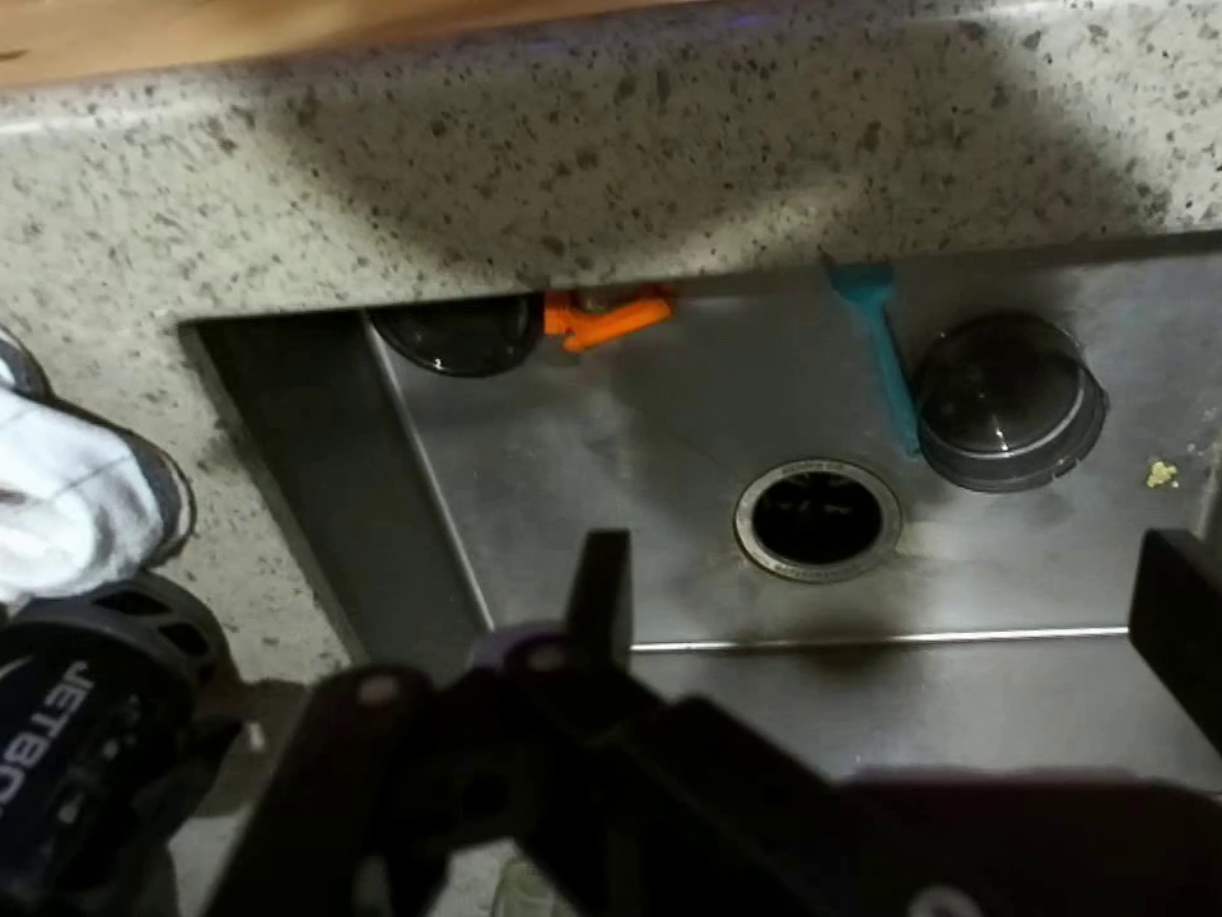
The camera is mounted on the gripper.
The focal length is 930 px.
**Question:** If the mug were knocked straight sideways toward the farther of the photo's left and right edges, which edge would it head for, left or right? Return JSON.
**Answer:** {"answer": "right"}

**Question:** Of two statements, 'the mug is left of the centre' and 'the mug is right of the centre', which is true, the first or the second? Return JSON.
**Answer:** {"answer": "the first"}

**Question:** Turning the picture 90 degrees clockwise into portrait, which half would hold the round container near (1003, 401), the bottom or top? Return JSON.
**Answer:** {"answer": "bottom"}

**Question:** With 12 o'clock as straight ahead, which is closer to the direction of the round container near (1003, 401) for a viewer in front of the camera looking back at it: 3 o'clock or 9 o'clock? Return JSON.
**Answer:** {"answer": "9 o'clock"}

